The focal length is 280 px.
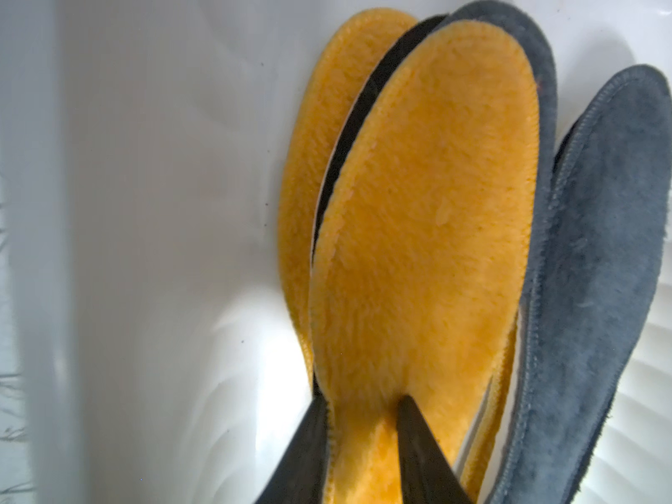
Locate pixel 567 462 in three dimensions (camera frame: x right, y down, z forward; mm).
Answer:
(116, 99, 132)

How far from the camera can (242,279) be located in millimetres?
115

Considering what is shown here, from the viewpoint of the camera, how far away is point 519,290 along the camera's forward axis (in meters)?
0.099

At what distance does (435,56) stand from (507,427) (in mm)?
146

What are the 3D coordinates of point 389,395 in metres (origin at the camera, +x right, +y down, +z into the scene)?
(0.017, 0.042, 0.087)

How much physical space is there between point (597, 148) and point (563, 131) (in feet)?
0.079

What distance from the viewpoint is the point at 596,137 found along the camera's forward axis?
10.7 cm

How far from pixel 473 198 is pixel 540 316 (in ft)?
0.207

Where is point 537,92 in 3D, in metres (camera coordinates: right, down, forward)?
(0.070, -0.052, 0.092)

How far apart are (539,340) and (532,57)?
102mm

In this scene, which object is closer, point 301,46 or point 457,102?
point 457,102

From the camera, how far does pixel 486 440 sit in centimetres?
13.7

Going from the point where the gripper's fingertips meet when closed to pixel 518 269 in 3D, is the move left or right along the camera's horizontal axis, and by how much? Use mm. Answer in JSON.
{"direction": "right", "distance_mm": 57}

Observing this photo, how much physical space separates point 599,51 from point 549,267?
104 millimetres

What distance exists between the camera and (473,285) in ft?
0.305

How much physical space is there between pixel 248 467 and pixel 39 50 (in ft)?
0.526

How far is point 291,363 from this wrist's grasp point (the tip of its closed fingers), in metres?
0.042

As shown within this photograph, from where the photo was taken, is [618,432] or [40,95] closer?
[40,95]

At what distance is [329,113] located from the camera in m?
0.101

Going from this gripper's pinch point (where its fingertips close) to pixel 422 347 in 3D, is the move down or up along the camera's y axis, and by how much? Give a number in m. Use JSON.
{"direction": "up", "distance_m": 0.021}

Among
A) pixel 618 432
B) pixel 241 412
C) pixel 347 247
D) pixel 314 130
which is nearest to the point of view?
pixel 347 247

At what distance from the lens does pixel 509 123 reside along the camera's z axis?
0.088 m

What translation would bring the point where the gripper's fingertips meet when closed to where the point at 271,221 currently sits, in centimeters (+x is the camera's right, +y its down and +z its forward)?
(-3.4, -6.2, 2.0)

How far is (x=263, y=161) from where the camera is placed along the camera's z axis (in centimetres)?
11.0

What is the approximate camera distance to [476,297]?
0.308ft

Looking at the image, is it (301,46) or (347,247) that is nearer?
(347,247)

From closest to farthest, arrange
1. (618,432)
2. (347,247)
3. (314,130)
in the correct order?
1. (347,247)
2. (314,130)
3. (618,432)
